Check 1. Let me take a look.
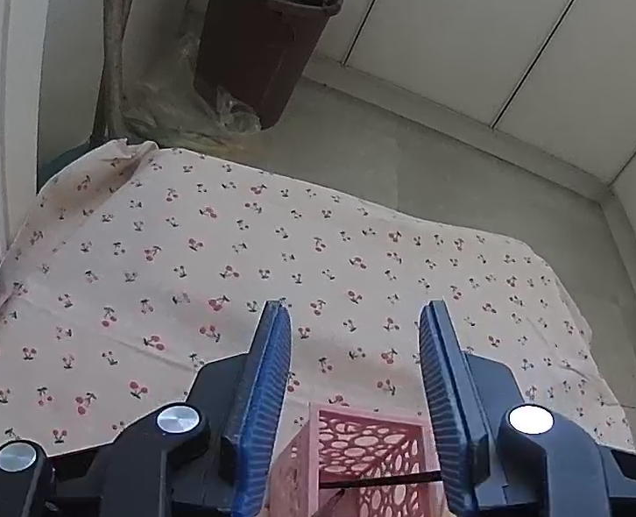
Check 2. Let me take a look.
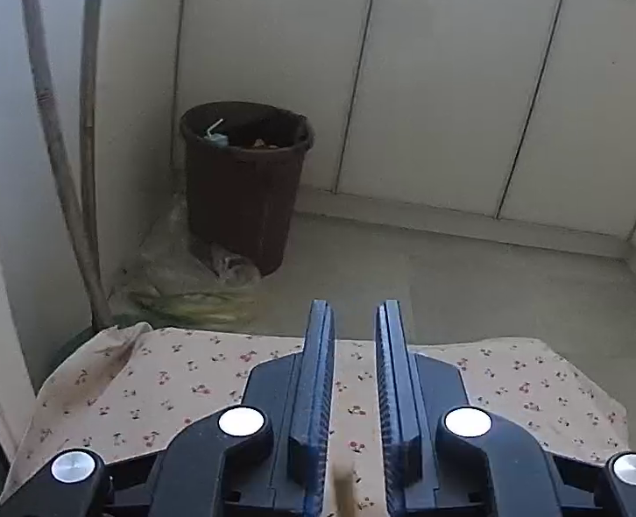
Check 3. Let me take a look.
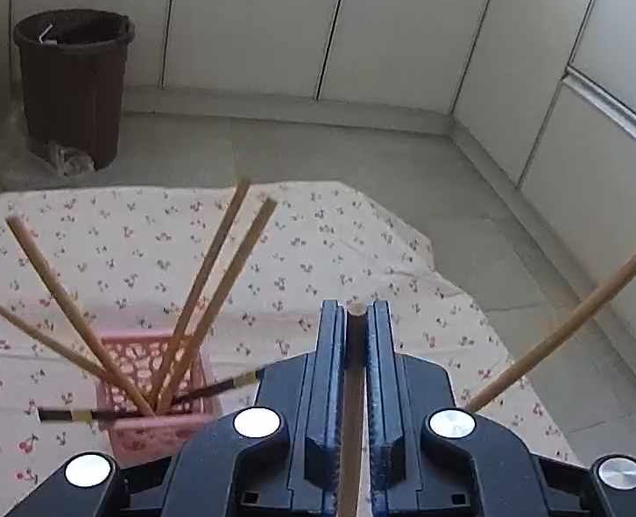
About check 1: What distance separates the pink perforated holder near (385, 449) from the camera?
33.9 cm.
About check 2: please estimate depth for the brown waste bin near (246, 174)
93.1 cm.
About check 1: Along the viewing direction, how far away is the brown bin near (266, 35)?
87.8 cm.
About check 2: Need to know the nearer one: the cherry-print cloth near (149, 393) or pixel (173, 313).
The cherry-print cloth near (149, 393).
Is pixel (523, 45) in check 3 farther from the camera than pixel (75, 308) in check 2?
Yes.
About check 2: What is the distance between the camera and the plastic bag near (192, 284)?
98.1 cm.
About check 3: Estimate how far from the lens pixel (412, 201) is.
124.4 cm.
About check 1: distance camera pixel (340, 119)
120.6 cm.
